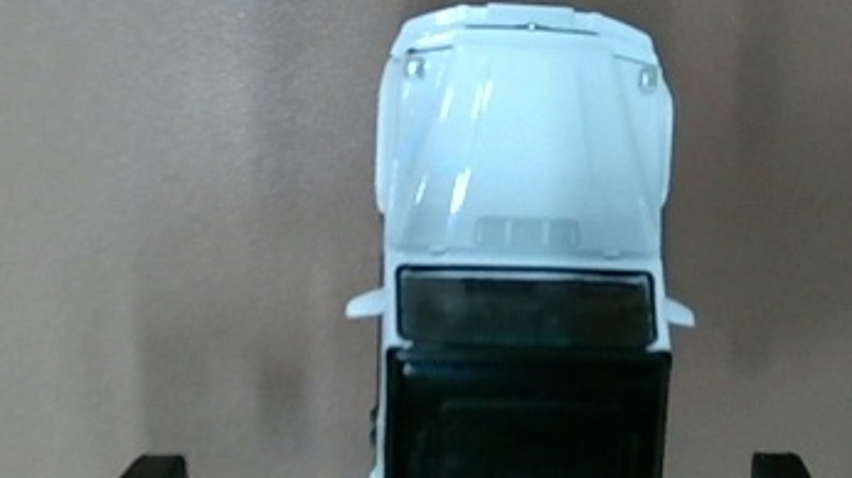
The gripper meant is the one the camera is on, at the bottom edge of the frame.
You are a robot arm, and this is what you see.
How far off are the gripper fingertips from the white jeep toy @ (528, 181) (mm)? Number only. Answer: 56
